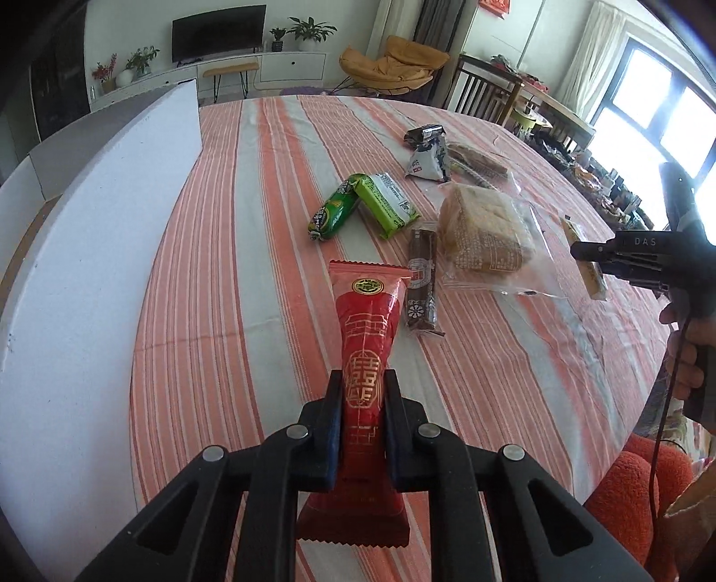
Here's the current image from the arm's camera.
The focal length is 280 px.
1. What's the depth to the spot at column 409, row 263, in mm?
In this image, the depth of the spot at column 409, row 263 is roughly 196 mm.
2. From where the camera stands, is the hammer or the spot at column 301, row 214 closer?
I don't see a hammer.
